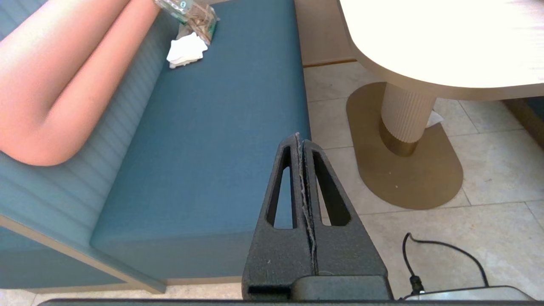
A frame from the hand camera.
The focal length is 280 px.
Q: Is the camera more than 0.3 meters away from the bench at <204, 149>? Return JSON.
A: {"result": true}
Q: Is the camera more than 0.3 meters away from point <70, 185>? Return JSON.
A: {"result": true}
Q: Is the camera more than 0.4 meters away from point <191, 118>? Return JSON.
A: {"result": true}
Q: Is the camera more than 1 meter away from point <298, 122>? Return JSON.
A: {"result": false}
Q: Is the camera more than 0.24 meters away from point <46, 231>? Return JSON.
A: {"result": true}
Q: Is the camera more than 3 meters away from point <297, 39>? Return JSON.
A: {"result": false}
